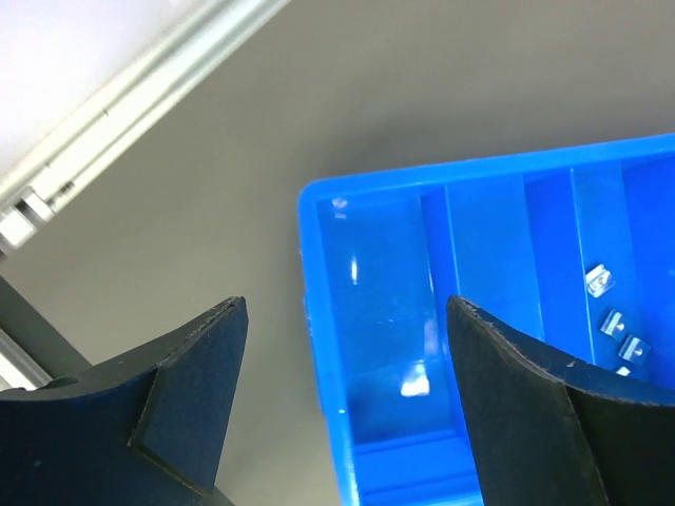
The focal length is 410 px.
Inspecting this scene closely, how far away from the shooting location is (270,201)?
0.309m

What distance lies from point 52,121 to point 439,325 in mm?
338

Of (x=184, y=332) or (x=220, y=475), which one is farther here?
(x=220, y=475)

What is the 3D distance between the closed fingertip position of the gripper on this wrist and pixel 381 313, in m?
0.165

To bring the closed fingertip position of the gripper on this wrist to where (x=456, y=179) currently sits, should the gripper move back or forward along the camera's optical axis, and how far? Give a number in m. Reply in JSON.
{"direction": "forward", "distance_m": 0.083}

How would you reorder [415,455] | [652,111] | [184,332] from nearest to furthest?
[184,332]
[415,455]
[652,111]

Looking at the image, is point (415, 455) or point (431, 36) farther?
point (431, 36)

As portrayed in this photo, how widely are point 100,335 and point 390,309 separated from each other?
216 mm

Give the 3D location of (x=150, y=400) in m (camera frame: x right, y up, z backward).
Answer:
(-0.037, -0.028, -0.078)

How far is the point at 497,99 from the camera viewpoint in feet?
1.045

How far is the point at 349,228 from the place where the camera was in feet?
1.006

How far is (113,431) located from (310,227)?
16.8cm

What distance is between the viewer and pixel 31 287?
0.298m

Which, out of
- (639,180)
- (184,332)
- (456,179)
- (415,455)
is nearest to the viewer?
(184,332)

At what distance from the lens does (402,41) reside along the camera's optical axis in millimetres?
313

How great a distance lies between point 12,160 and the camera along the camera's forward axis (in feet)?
1.036

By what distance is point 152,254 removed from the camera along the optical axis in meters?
0.304

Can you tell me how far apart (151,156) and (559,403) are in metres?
0.309

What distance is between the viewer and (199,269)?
1.004 feet

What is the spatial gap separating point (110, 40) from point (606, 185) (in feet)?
1.288

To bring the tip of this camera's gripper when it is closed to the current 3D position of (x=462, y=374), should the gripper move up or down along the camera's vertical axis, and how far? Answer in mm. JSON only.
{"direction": "down", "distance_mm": 19}

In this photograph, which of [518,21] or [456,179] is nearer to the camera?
[456,179]

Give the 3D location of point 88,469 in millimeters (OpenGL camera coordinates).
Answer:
(-39, -33, -62)

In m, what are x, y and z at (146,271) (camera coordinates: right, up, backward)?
(-0.146, -0.013, -0.303)

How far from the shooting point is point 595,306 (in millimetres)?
320

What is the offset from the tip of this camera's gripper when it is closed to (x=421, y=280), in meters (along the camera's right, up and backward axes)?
(0.058, -0.001, -0.162)

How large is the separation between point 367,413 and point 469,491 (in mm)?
93
